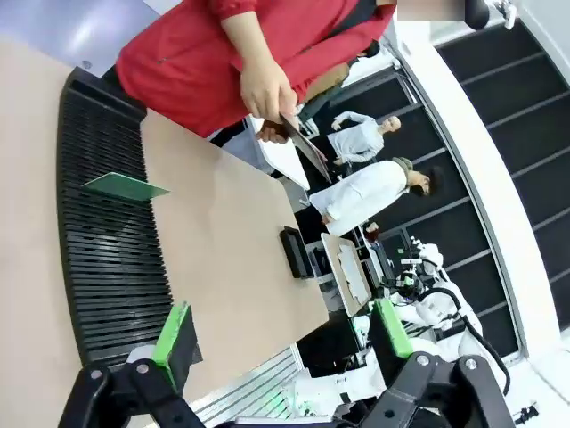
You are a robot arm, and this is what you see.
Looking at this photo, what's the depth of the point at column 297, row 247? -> 45.7 inches
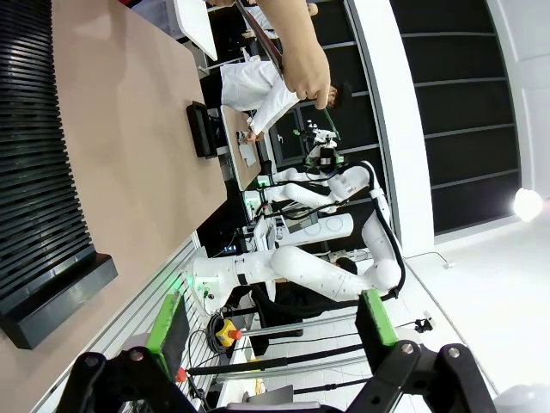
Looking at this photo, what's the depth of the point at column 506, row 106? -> 164.9 inches
